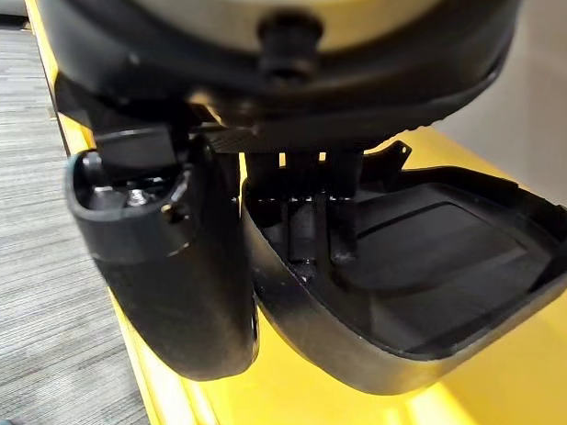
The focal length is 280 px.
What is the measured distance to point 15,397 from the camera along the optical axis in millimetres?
532

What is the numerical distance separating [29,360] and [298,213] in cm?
80.9

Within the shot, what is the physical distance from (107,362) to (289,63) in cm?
78.8

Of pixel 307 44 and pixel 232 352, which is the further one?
pixel 232 352

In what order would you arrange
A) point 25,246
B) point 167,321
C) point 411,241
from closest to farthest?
point 167,321 → point 411,241 → point 25,246

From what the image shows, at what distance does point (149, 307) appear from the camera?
0.200 feet

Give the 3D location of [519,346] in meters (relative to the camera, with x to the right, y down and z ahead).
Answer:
(0.150, 0.085, 0.173)

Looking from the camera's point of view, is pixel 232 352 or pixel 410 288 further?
pixel 410 288

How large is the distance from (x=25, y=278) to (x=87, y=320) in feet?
0.728

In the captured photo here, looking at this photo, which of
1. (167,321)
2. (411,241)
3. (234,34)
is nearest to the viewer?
(234,34)

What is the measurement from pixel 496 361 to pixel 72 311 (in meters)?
0.851

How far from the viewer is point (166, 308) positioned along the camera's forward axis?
6.2 cm

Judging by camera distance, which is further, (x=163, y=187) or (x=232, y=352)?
(x=232, y=352)

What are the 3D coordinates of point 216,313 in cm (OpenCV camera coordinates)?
(-1.7, 2.6, 6.8)

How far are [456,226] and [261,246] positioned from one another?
162 millimetres

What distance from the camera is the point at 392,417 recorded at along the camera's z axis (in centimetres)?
12.8

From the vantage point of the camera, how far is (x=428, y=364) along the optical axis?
8.3 centimetres

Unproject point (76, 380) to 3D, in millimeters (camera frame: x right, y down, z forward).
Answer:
(-448, 365, 578)

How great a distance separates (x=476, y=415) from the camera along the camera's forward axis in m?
0.136

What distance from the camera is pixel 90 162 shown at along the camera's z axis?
5.6cm

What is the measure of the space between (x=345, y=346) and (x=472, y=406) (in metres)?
0.117

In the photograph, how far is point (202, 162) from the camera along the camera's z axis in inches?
2.29

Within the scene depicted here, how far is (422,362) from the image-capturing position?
0.259 ft
